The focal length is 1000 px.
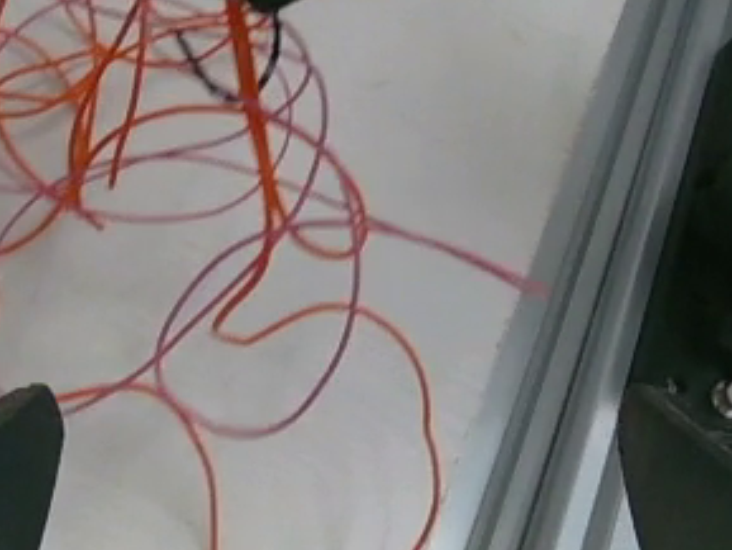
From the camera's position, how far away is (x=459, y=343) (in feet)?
1.11

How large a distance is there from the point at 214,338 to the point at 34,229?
0.209 ft

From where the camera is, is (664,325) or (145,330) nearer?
(145,330)

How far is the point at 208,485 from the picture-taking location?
286mm

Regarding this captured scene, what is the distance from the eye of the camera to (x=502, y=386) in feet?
1.11

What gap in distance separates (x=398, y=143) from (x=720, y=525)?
270mm

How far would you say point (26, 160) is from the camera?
307 mm

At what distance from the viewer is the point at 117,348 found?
292 millimetres

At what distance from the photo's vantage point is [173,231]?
31.5 cm

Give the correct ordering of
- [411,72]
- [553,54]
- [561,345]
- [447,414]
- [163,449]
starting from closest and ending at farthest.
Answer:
[163,449] < [447,414] < [561,345] < [411,72] < [553,54]

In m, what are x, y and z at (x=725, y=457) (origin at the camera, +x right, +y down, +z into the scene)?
(0.040, 0.021, 0.112)

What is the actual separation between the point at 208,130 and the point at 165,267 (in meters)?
0.05

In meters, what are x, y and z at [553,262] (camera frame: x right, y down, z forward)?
(0.066, -0.004, 0.370)

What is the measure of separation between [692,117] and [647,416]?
0.32m

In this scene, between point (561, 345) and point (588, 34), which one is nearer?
point (561, 345)

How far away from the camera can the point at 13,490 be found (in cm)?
12.7

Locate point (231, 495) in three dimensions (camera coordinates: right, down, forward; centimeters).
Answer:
(-4.1, 6.5, 28.7)

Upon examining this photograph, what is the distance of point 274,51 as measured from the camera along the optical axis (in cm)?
35.8

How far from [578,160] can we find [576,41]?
6.1cm

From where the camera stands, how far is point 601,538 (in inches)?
12.89

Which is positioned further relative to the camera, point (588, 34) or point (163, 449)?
point (588, 34)

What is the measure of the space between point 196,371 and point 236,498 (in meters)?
0.04

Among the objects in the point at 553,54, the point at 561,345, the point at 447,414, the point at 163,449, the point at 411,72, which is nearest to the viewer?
the point at 163,449
